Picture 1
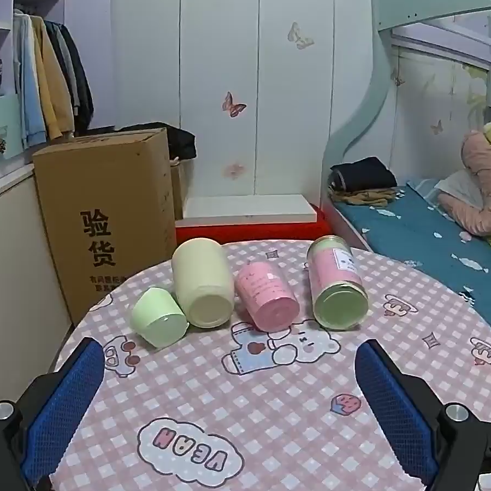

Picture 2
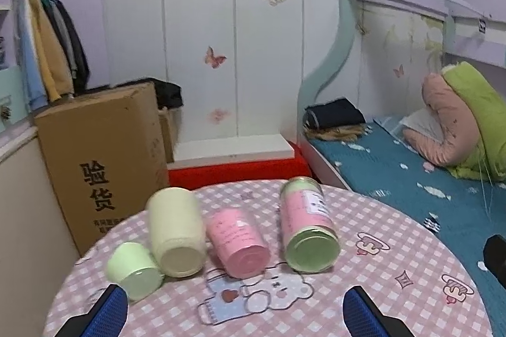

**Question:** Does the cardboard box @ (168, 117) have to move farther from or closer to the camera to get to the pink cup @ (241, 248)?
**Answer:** closer

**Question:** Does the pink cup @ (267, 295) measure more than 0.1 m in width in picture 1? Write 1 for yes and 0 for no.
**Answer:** 0

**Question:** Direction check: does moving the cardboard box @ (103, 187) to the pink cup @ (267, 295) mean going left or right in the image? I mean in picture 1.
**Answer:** right

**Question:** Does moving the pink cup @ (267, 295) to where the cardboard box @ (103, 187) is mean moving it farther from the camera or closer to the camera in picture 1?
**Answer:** farther

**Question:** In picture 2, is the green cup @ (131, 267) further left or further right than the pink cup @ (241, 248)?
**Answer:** left

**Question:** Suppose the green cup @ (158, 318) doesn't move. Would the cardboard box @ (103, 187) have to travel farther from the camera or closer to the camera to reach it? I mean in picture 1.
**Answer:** closer

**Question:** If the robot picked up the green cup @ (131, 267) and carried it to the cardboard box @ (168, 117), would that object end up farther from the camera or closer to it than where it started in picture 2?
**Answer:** farther

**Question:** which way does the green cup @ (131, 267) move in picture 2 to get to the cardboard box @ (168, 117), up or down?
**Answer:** up

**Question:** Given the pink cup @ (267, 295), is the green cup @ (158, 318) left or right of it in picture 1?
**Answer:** left

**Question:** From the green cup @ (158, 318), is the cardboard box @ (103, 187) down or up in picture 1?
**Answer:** up

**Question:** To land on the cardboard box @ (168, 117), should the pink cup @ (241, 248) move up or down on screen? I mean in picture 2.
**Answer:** up

